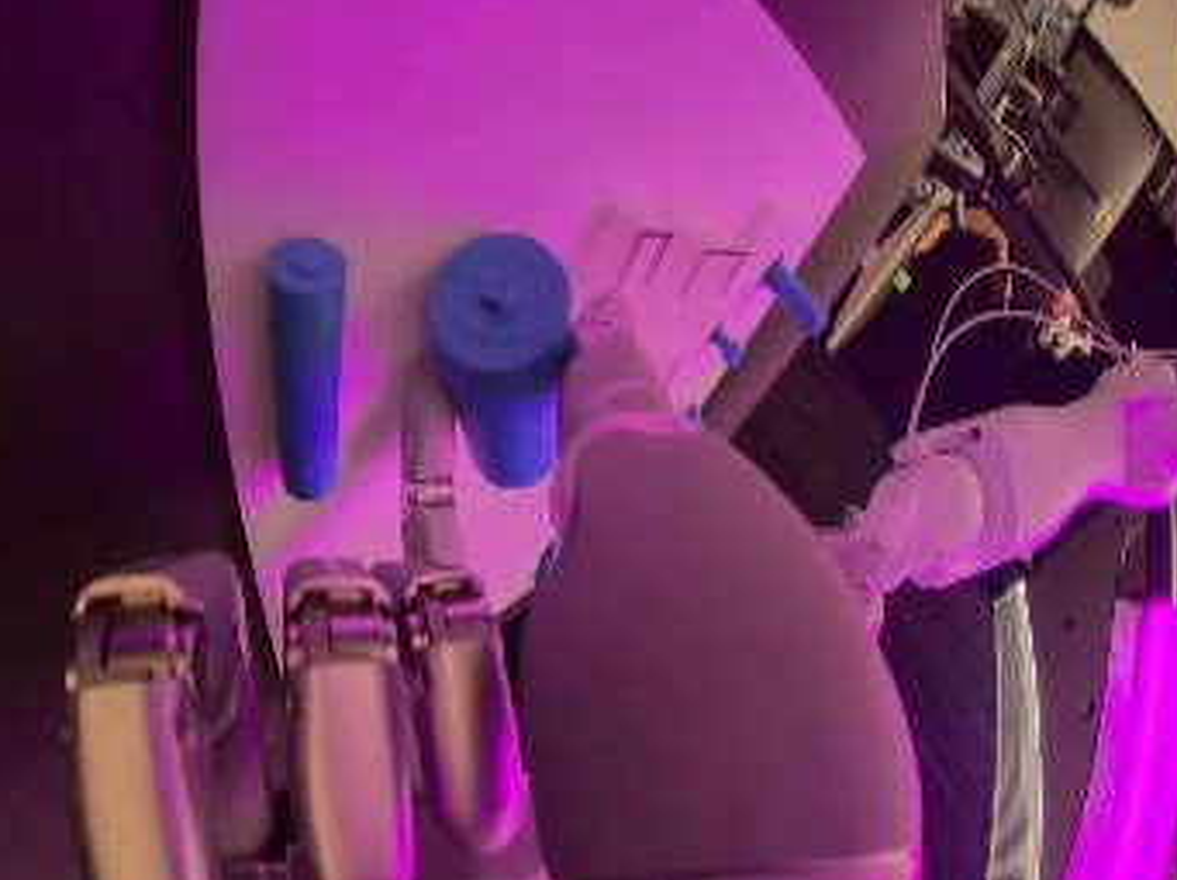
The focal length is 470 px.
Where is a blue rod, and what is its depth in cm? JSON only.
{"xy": [302, 364], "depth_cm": 7.9}
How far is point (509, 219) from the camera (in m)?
0.108
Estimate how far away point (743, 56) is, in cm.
11.2
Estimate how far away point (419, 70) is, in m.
0.068
